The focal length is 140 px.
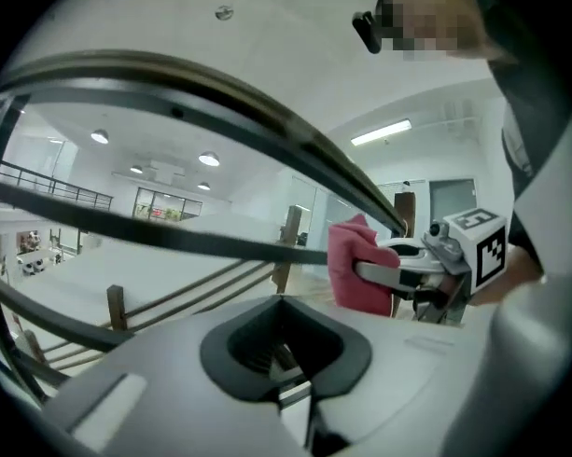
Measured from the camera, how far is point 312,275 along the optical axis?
3293 millimetres

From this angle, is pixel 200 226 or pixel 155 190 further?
pixel 155 190

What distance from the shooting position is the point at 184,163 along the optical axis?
4.524 metres

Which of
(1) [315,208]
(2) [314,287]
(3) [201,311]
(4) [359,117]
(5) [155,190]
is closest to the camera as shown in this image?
(4) [359,117]

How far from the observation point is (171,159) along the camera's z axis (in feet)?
13.650

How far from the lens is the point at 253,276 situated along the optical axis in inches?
64.89

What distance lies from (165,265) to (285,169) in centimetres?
271.3

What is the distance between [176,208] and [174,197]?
1.833 ft

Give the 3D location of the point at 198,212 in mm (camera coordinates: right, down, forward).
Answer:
(-4176, -791, 6042)

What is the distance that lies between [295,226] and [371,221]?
184.8 cm

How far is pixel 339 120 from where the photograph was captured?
1301 mm

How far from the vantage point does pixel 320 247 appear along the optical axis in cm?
363.9

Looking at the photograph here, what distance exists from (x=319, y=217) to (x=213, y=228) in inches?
110.43

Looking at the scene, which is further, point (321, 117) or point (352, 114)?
point (321, 117)

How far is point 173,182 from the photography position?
191.22 inches

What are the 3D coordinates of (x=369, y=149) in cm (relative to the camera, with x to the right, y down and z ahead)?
(198.7, -185.7, 282.1)

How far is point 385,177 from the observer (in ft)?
8.258

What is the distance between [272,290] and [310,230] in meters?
2.045

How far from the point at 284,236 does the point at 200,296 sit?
1.237m

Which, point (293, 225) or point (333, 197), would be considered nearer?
point (293, 225)

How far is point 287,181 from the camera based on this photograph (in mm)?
3011

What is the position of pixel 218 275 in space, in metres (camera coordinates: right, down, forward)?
(-0.724, 0.512, 1.391)

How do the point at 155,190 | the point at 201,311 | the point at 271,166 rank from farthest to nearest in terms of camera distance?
1. the point at 155,190
2. the point at 271,166
3. the point at 201,311
